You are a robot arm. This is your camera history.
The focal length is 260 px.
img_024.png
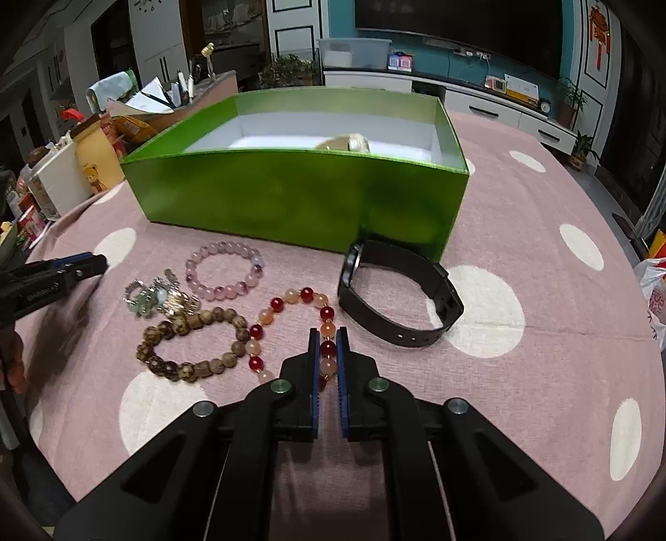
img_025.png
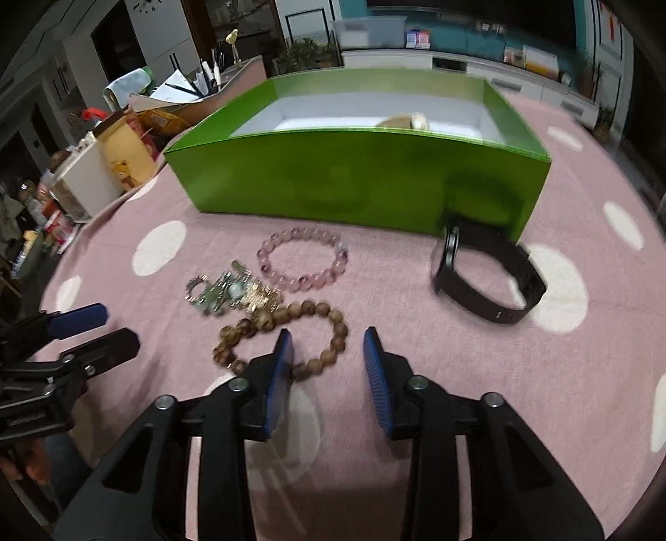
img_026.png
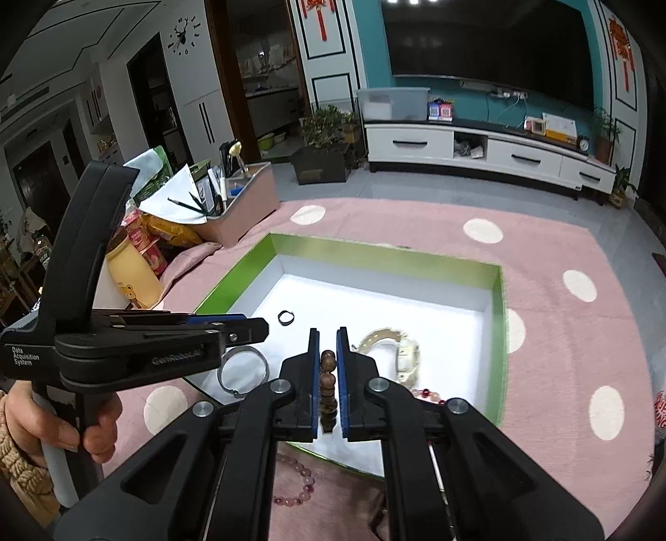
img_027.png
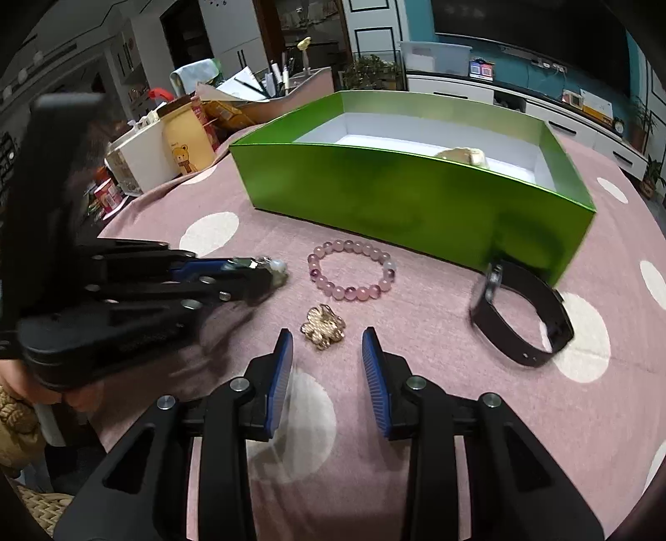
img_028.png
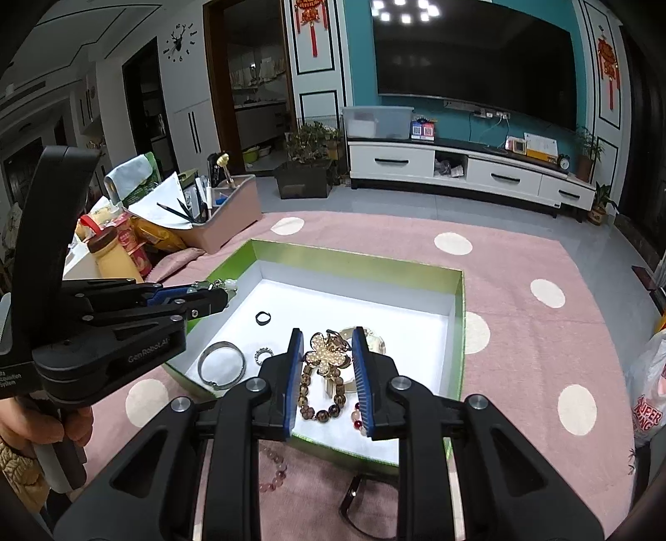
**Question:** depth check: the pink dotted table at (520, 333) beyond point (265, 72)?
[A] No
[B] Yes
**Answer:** [A]

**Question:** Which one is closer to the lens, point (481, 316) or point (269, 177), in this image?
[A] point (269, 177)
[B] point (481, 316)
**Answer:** [B]

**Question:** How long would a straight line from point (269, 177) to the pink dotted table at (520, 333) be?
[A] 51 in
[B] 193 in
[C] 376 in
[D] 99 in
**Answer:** [D]

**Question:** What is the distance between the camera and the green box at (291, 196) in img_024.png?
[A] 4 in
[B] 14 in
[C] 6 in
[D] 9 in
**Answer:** [C]

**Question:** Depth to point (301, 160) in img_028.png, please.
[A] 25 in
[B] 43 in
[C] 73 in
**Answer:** [C]

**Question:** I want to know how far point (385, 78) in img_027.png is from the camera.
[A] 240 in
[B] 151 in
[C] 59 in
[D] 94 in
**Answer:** [C]

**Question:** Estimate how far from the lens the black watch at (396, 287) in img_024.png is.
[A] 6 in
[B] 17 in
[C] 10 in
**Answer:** [A]

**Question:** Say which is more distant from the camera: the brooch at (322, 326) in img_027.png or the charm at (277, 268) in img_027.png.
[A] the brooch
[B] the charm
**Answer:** [B]

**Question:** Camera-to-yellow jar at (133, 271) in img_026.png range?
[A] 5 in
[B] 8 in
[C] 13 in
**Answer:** [C]

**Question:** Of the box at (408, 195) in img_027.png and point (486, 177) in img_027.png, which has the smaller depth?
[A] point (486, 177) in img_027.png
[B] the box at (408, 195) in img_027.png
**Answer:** [A]

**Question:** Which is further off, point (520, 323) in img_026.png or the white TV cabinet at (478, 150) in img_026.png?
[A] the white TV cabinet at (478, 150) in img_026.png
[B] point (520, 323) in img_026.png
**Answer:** [A]

